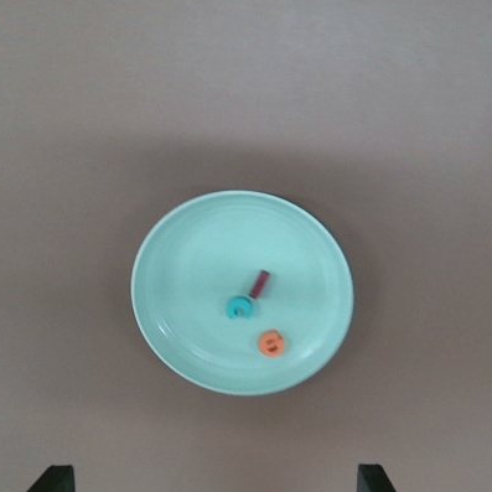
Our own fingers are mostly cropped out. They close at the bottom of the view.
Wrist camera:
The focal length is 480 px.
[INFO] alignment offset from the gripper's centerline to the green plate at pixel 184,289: left 5 centimeters, up 4 centimeters
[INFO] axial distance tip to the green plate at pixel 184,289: 28 centimeters
